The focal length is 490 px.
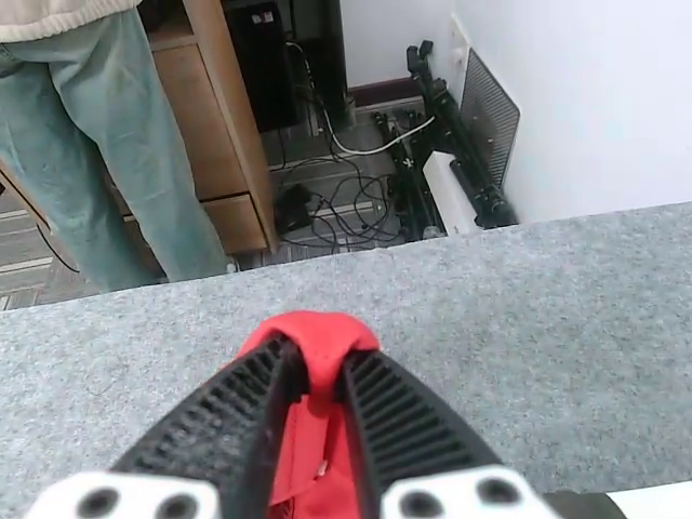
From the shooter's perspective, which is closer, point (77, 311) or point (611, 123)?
point (77, 311)

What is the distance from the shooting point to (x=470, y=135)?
4.209 ft

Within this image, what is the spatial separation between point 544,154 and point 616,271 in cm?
63.5

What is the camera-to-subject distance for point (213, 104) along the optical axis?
991 millimetres

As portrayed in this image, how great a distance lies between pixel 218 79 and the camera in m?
0.969

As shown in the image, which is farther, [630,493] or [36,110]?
[36,110]

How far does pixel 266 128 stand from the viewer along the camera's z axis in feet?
5.197

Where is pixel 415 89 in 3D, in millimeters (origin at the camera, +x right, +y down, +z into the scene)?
(254, -565, 1676)

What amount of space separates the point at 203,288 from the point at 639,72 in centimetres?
60.4

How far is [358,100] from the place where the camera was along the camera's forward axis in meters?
1.686

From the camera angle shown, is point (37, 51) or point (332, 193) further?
point (332, 193)

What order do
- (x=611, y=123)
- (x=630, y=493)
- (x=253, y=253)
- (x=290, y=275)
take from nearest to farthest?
1. (x=630, y=493)
2. (x=290, y=275)
3. (x=611, y=123)
4. (x=253, y=253)

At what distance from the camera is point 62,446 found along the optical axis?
32.3cm

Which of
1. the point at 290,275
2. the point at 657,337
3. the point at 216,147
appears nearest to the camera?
the point at 657,337

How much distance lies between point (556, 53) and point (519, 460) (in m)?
0.749

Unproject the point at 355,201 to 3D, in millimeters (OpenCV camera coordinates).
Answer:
(40, -152, 1390)

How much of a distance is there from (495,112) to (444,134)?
0.242 metres

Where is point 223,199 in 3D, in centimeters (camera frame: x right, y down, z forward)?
(-27.9, -13.2, 116.6)

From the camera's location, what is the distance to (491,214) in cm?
106.5

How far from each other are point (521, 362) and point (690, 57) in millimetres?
455

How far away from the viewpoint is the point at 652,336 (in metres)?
0.313

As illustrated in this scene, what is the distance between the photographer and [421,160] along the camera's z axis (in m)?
1.382

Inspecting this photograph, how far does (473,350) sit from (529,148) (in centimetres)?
76.1
